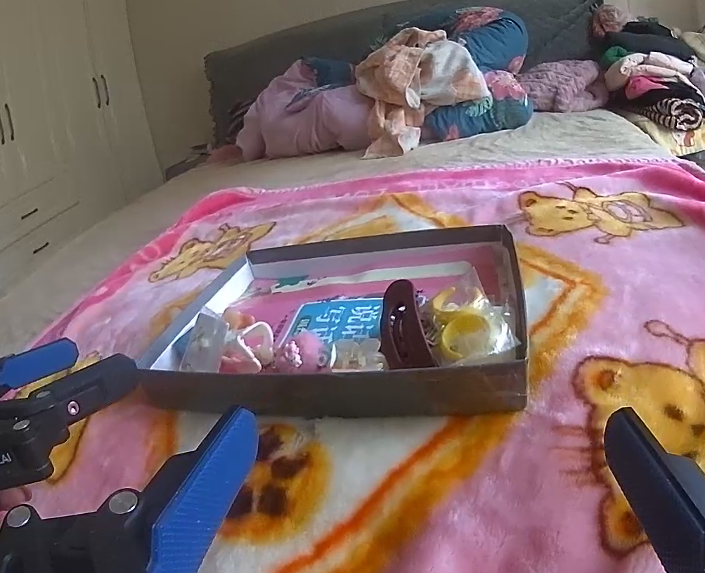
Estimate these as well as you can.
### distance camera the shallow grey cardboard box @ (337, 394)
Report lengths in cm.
Estimated at 26.6 cm.

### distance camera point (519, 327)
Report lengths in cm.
Estimated at 27.1 cm.

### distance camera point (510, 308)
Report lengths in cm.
Estimated at 29.7 cm.

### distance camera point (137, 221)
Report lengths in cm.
Estimated at 122.8 cm.

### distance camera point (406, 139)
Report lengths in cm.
Estimated at 115.5 cm.

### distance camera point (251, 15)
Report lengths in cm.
Estimated at 219.7 cm.

